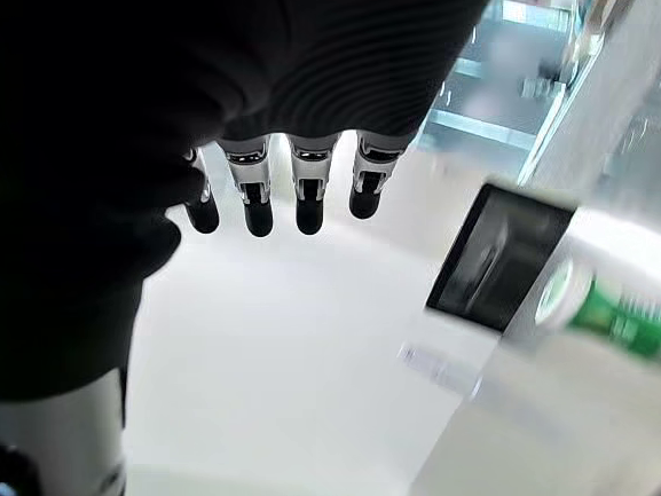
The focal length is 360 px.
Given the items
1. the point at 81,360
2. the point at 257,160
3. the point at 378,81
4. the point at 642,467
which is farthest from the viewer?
the point at 642,467

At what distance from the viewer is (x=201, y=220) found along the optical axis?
0.19 metres

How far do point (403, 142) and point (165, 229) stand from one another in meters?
0.07

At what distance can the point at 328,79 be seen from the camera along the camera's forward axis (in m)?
0.07

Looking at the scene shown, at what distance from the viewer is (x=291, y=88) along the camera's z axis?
0.07 meters

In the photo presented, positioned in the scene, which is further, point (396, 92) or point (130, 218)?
point (396, 92)

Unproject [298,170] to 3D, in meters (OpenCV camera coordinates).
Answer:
(-0.013, -0.030, 0.142)

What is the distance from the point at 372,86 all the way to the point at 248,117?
0.03 metres

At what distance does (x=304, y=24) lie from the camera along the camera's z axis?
0.06 m

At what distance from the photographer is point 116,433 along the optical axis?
2.31 inches

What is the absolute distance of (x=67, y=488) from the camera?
0.05 metres

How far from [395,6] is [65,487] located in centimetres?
9.0

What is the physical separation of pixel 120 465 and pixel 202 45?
0.07 meters

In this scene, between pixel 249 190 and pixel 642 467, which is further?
pixel 642 467

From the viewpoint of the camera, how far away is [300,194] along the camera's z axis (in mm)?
160

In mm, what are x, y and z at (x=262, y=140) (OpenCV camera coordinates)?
(-22, -35, 117)

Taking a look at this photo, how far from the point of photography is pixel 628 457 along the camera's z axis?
0.25m
